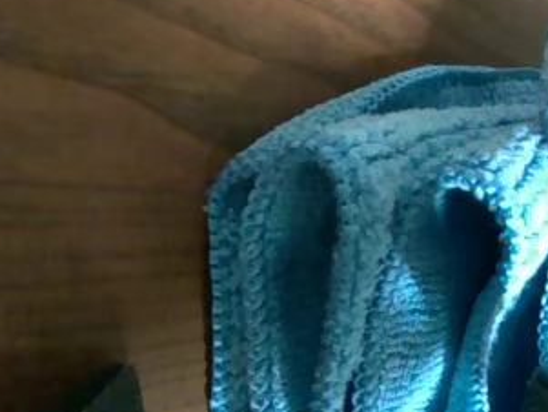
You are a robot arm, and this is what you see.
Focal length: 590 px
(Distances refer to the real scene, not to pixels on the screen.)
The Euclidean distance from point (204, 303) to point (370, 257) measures three centimetres.
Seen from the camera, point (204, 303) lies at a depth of eleven centimetres.
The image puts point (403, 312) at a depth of nine centimetres.
